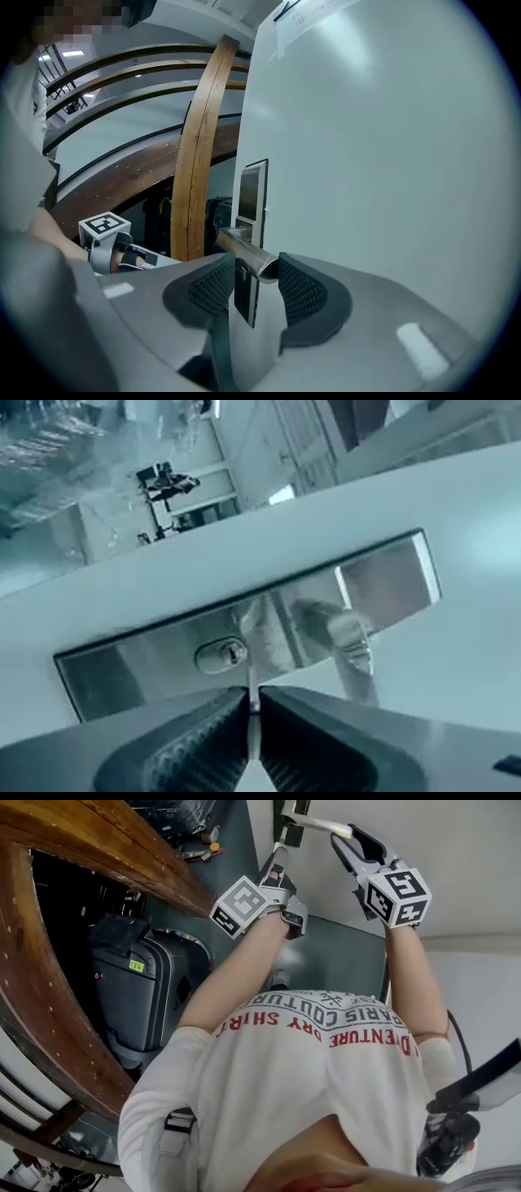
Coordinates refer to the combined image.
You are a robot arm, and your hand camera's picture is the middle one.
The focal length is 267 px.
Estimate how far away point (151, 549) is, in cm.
19.5
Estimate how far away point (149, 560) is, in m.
0.195
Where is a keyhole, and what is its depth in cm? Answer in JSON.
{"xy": [220, 656], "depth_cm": 19.2}
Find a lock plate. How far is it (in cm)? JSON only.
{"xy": [146, 670], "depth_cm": 18.5}
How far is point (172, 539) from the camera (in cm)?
19.8
